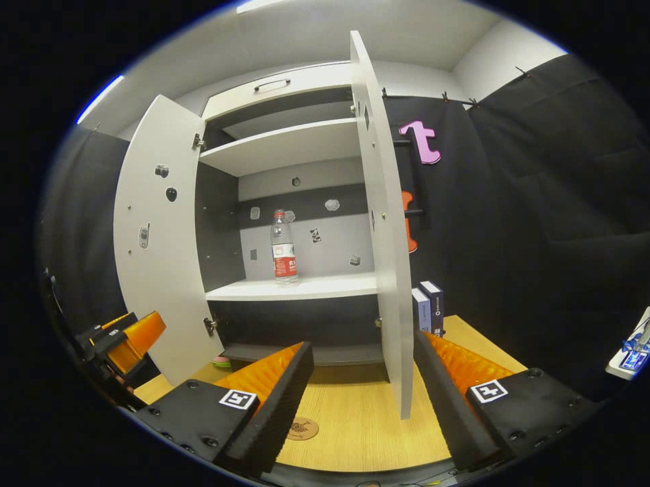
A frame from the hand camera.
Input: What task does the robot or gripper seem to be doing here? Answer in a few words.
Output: Possibly handling a bottle in a cabinet
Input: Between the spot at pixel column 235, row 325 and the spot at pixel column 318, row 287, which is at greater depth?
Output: the spot at pixel column 235, row 325
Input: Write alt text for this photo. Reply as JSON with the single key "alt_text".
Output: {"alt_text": "Wide-angle view from a gripper with black and orange fingers, facing an open white cabinet with a clear red-capped bottle on a shelf."}
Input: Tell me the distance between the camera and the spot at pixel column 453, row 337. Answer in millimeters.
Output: ~709 millimetres
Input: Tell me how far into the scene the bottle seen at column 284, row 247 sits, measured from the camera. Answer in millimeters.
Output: ~580 millimetres
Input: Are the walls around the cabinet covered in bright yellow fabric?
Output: No, black fabric
